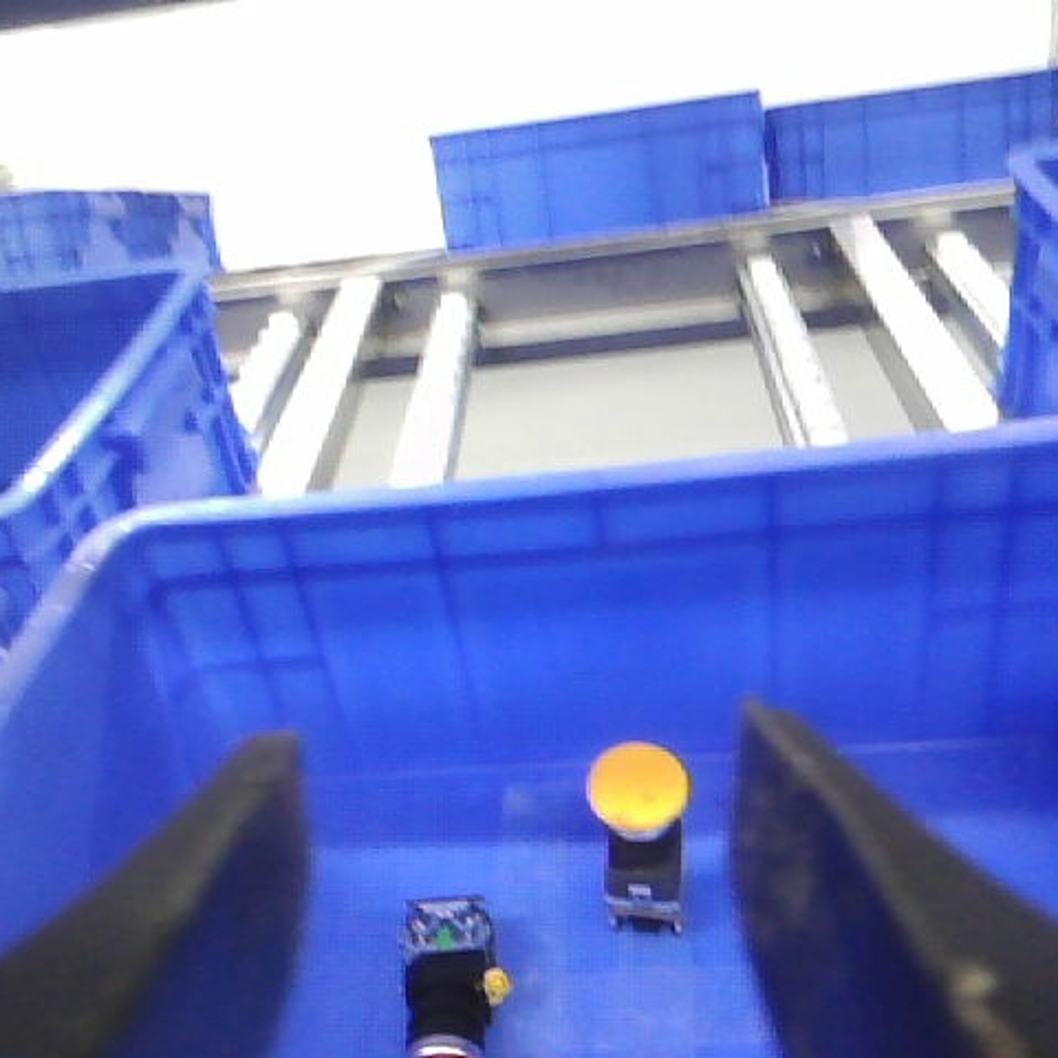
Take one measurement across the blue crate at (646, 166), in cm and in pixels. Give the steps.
Physical span ≈ 38.9 cm
Edge pixels: (441, 195), (760, 151)
Span in pixels = √((760 - 441)² + (195 - 151)²) = 322 px
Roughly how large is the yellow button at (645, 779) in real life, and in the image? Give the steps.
Physical span ≈ 3.7 cm
Edge pixels: (603, 822), (670, 755)
Span in pixels = √((670 - 603)² + (822 - 755)²) = 95 px
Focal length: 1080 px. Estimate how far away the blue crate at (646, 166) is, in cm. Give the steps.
Depth = focal length · physical span / span in pixels = 1080 · 38.9 / 322 = 130.5 cm
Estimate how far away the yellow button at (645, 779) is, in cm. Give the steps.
Depth = focal length · physical span / span in pixels = 1080 · 3.7 / 95 = 42.1 cm
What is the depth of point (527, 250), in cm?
103.9
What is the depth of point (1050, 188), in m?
0.607
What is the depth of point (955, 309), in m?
0.923
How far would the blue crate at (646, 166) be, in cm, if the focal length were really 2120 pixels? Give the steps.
Depth = focal length · physical span / span in pixels = 2120 · 38.9 / 322 = 256.1 cm
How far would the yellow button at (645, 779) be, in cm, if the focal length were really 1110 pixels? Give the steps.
Depth = focal length · physical span / span in pixels = 1110 · 3.7 / 95 = 43.2 cm
